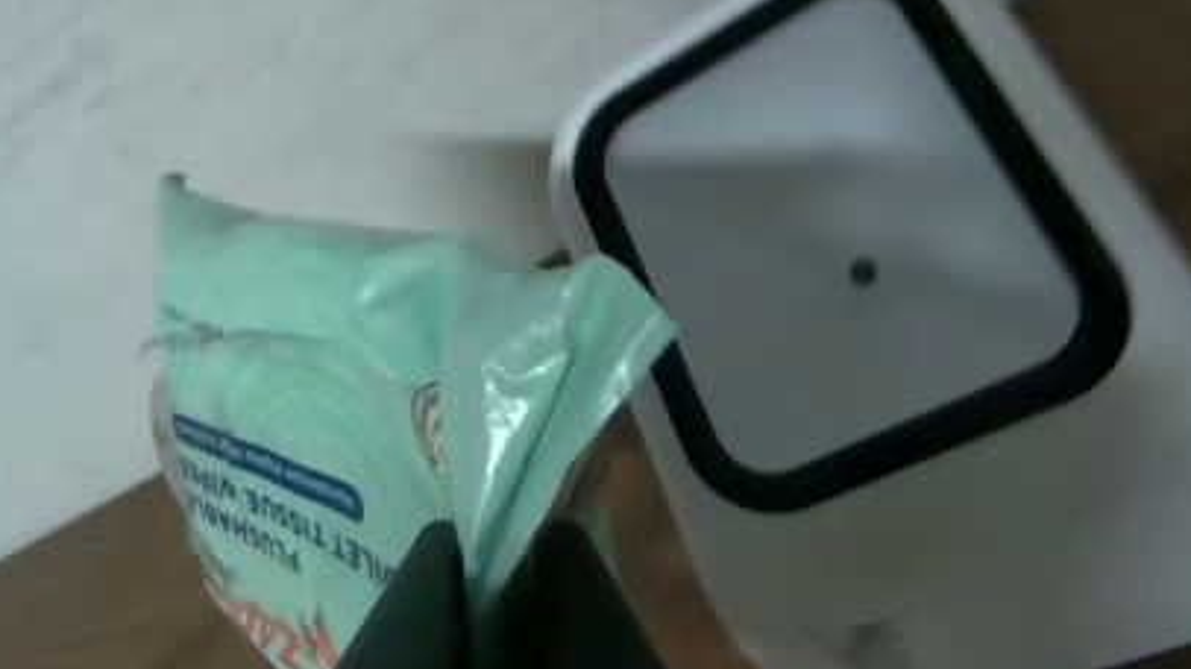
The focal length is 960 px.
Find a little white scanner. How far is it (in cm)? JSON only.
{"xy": [987, 459], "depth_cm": 14.2}
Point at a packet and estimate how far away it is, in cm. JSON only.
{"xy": [400, 371], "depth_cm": 11.0}
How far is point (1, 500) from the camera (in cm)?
39.7
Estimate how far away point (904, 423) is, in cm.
14.8
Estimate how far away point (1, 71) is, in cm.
23.6
